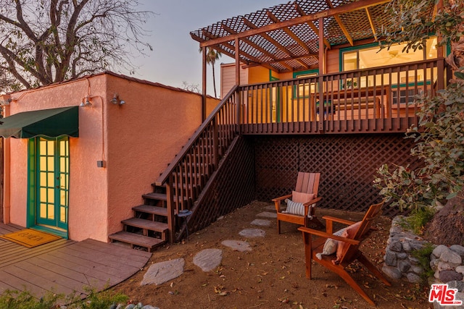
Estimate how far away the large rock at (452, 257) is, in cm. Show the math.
Endpoints: (441, 254), (462, 263)
Physical size ≈ 22.0 cm
Size in the image = √((462 − 441)² + (263 − 254)²) = 23 px
Focal length ≈ 250 px
Depth = focal length × physical size / size in the image = 250 × 22.0 / 23 = 239.1 cm
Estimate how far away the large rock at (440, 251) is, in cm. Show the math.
Endpoints: (445, 245), (434, 257)
Physical size ≈ 15.7 cm
Size in the image = √((445 − 434)² + (257 − 245)²) = 16 px
Depth = focal length × physical size / size in the image = 250 × 15.7 / 16 = 245.3 cm
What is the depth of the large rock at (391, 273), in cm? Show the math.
Endpoints: (382, 266), (401, 277)
Physical size ≈ 24.3 cm
Size in the image = √((401 − 382)² + (277 − 266)²) = 22 px
Depth = focal length × physical size / size in the image = 250 × 24.3 / 22 = 276.1 cm
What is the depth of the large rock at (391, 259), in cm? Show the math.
Endpoints: (388, 249), (388, 266)
Physical size ≈ 18.8 cm
Size in the image = 266 − 249 = 17 px
Depth = focal length × physical size / size in the image = 250 × 18.8 / 17 = 276.5 cm
